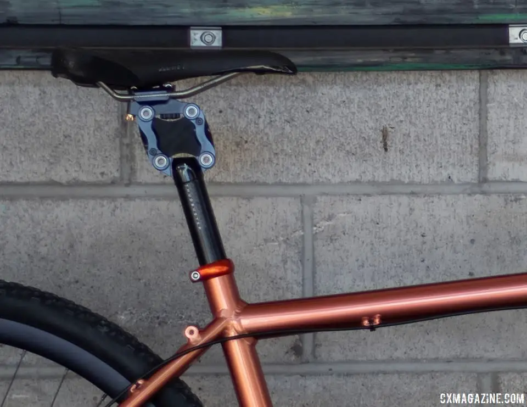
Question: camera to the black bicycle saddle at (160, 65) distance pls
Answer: 87.4 centimeters

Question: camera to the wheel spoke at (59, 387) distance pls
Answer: 109.3 centimeters

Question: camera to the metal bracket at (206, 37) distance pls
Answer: 117.5 centimeters

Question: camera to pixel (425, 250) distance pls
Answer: 119.7 centimeters

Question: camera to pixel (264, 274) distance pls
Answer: 120.2 centimeters

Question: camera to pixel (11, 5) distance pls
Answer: 116.9 centimeters

